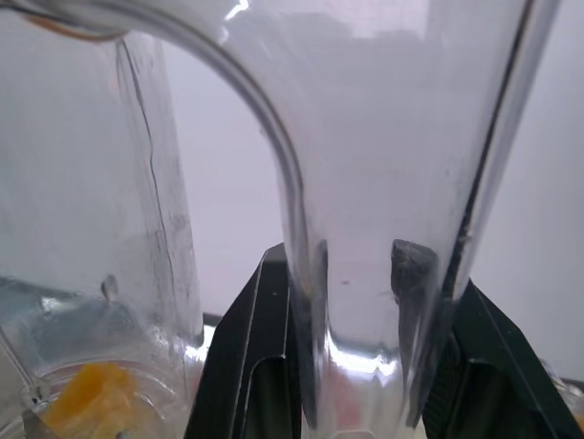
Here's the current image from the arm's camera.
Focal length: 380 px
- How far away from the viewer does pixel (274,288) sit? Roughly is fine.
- 7 centimetres
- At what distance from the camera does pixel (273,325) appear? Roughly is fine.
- 6 centimetres
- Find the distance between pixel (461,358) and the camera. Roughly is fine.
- 6 centimetres
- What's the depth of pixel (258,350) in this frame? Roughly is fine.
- 6 centimetres
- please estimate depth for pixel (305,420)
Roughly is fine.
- 7 centimetres
